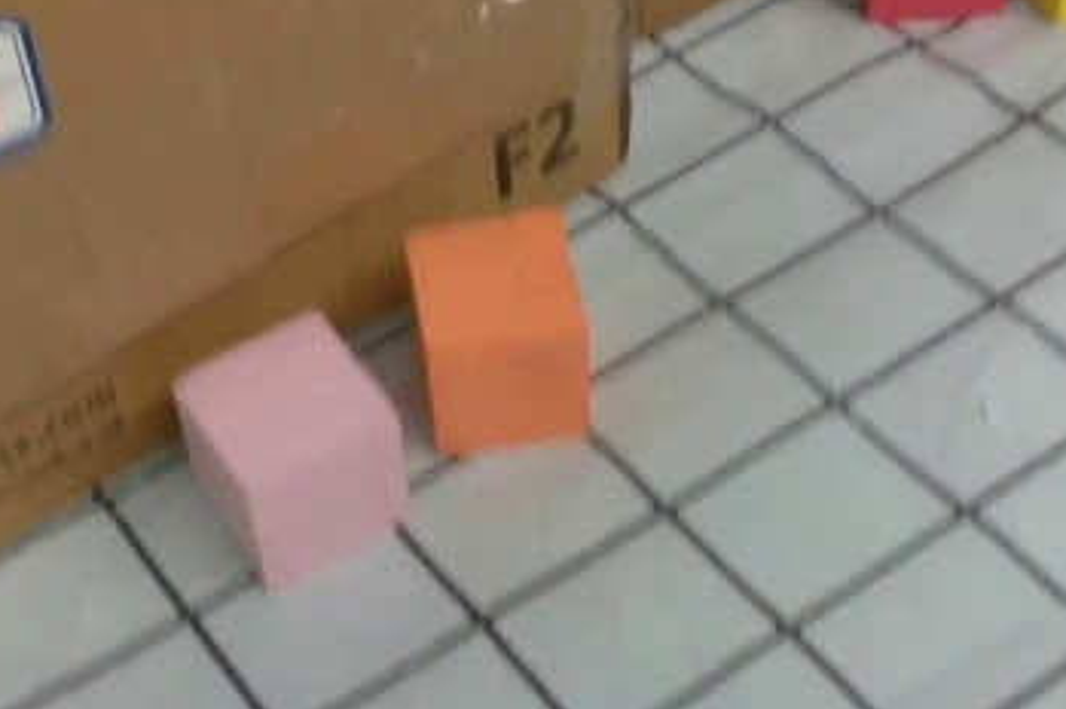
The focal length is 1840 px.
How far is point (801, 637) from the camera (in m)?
0.374
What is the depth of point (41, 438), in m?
0.389
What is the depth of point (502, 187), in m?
0.435
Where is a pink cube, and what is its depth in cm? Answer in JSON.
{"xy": [291, 429], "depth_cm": 37.4}
